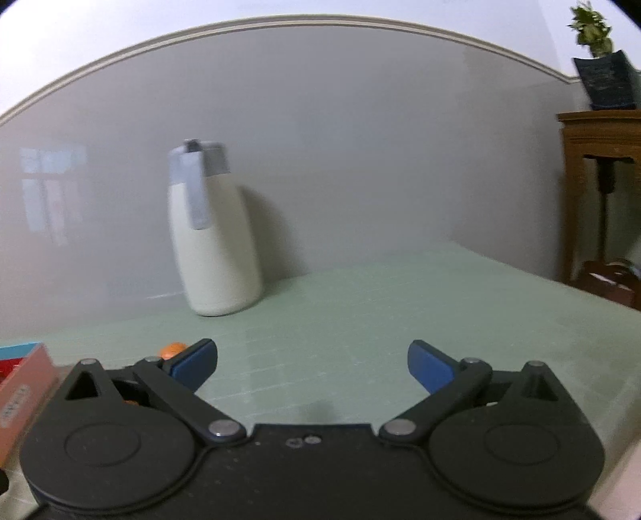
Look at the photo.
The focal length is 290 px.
Input: Compute the depth of the surface at [343, 485] in camera coordinates.
Output: 4.1 cm
Input: Between the surface at [314, 512] and the surface at [217, 56], how much farther out is the latter?
Output: 40.3 cm
Input: Estimate the camera's range to the surface at [208, 119].
Output: 46.8 cm
Input: Which of the surface at [438, 213] and the surface at [133, 247] is at the greater distance from the camera?
Output: the surface at [438, 213]
Input: Estimate depth: the surface at [78, 296].
Output: 48.5 cm
